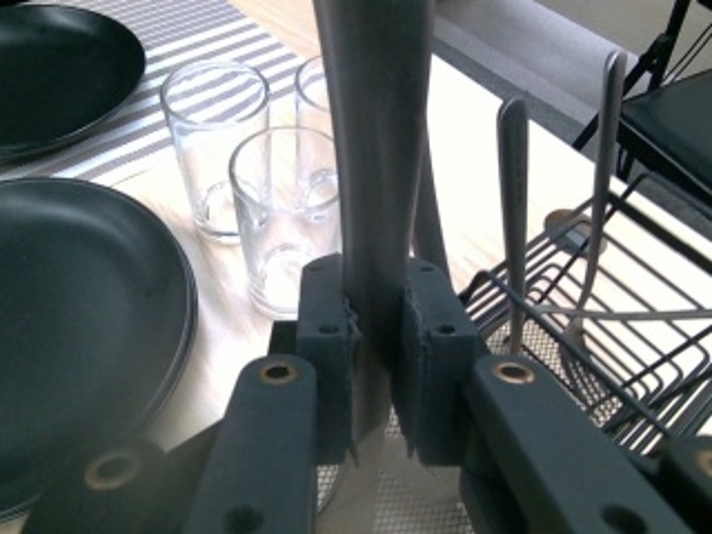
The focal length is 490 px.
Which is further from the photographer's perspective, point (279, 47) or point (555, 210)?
point (279, 47)

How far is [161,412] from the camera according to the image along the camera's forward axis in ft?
0.886

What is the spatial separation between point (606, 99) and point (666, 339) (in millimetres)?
223

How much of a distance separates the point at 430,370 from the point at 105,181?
362mm

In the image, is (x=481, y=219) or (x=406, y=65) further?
(x=481, y=219)

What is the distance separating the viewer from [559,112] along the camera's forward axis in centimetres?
165.5

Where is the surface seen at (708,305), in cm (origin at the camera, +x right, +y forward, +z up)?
(25.2, 36.1, -2.8)

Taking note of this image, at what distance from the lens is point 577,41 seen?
1.806m

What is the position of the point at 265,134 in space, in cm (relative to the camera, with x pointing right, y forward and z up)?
(-4.8, 25.4, 7.0)

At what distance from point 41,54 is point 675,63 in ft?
4.496

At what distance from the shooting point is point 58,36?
0.438 meters

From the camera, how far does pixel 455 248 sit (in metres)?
0.366

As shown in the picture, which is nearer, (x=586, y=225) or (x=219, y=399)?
(x=219, y=399)

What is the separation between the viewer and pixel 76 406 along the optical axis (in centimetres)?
24.6

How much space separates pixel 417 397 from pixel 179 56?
0.485 m

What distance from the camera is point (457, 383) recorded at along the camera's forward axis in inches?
3.05

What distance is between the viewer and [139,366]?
0.259 metres

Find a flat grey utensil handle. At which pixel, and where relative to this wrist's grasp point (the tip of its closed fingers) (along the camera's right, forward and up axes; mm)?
[372,167], offset (1, -40, 21)
